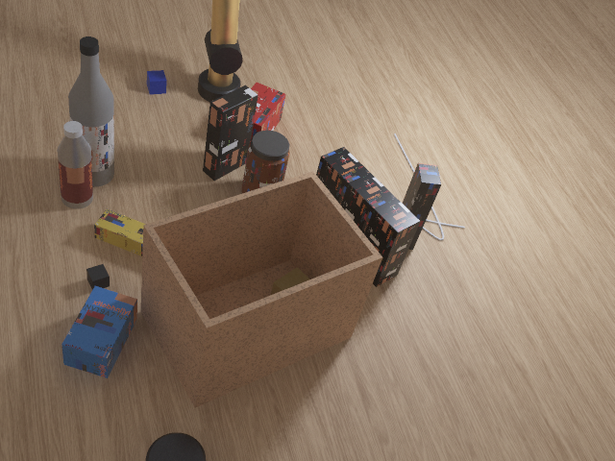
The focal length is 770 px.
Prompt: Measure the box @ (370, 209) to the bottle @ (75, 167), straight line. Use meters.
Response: approximately 0.52m

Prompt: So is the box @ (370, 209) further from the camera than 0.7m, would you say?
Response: yes

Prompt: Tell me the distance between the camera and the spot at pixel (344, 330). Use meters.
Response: approximately 1.30m

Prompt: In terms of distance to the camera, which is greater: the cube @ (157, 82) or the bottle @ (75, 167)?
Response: the cube

